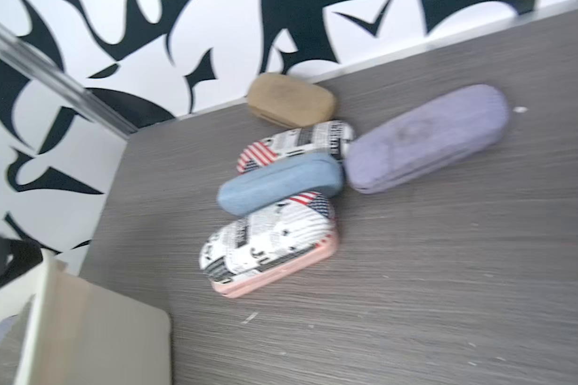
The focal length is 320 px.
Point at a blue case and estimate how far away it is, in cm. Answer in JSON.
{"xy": [308, 172], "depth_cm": 35.1}
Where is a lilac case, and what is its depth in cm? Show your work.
Position in the image: (434, 135)
Edges: (414, 108), (438, 168)
Size in pixels = sqrt((438 - 414)**2 + (168 - 108)**2) = 65 px
Actual size ~ 6.3 cm
Depth = focal length * actual size / size in pixels = 320 * 6.3 / 65 = 31.0 cm
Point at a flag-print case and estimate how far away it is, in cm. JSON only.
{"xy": [287, 235], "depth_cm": 31.6}
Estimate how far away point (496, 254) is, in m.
0.283
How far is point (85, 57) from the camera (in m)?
0.580
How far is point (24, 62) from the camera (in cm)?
58.5
